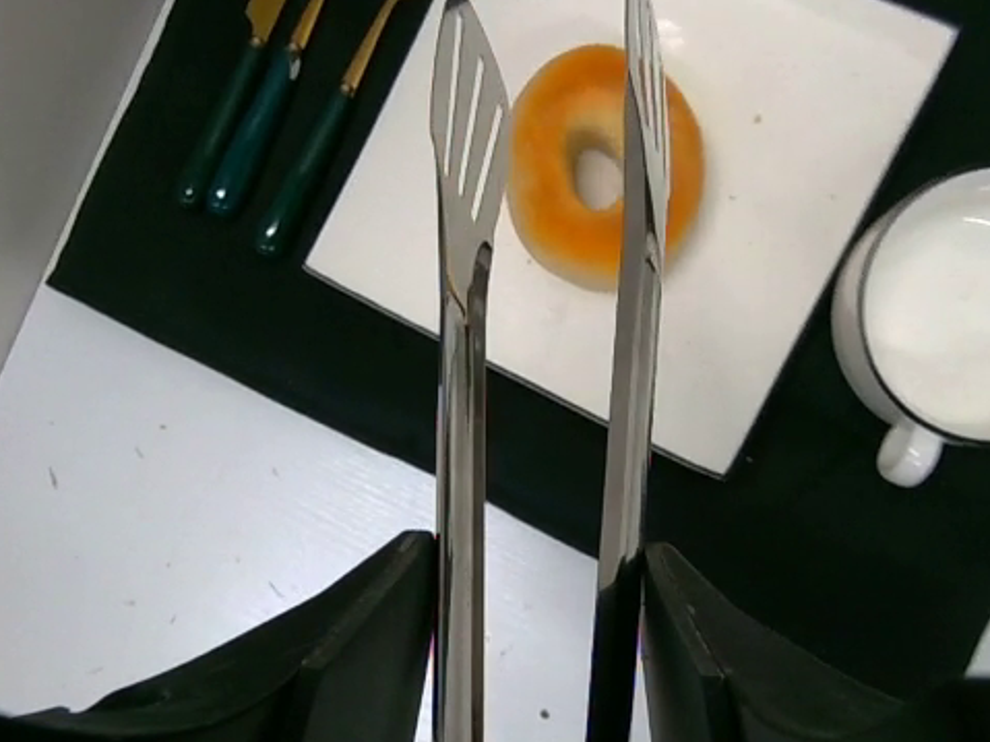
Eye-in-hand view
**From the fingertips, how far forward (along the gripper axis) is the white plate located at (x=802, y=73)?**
Approx. 26.6 centimetres

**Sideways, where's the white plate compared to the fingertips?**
Right 10.5 centimetres

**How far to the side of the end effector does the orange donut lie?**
Right 0.5 centimetres

